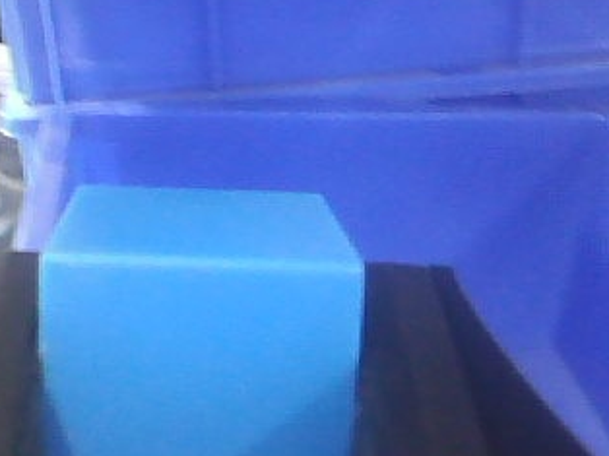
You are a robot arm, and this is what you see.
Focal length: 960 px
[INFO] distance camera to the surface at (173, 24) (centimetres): 57
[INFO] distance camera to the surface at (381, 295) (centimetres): 11
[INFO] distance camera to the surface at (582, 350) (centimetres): 64
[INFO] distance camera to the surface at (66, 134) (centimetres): 53
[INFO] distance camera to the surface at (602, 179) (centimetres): 61
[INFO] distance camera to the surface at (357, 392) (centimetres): 11
